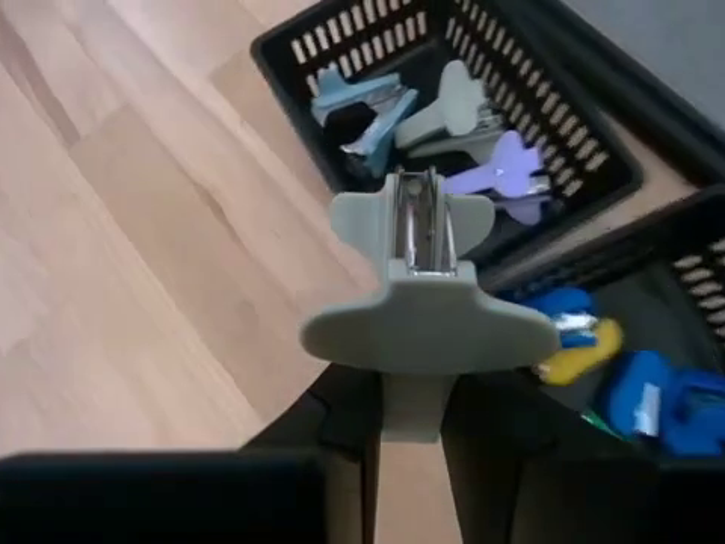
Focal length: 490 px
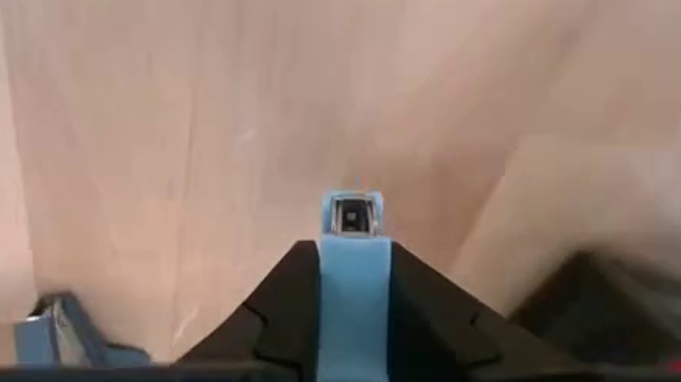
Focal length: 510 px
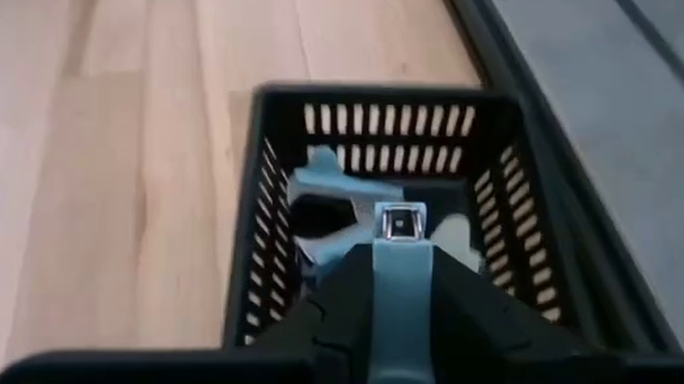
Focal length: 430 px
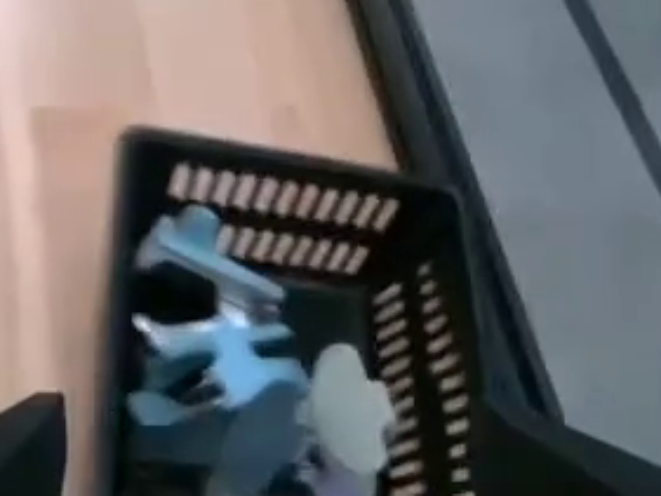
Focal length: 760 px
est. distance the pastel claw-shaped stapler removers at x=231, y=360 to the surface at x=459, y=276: 80 millimeters.
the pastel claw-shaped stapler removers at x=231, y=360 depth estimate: 207 millimeters.
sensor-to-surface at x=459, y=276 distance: 247 millimeters.
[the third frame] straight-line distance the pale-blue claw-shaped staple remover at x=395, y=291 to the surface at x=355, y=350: 24 millimeters.
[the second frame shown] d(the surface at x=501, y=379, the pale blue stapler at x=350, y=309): 37 millimeters.
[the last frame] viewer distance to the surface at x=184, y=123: 298 millimeters.
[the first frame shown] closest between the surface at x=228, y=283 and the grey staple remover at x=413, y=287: The grey staple remover at x=413, y=287.
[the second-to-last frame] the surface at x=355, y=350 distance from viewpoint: 65 millimeters.
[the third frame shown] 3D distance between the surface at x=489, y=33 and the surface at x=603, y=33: 1587 millimeters.
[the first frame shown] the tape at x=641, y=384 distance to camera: 193 millimeters.
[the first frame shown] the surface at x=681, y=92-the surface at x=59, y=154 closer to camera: The surface at x=681, y=92.
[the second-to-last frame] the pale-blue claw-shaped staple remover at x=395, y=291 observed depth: 87 millimeters.
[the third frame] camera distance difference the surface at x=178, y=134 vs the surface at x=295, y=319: 162 millimeters.
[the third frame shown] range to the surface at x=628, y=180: 1170 millimeters.
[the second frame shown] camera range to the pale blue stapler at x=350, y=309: 91 millimeters.
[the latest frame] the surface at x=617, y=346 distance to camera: 1468 millimeters.
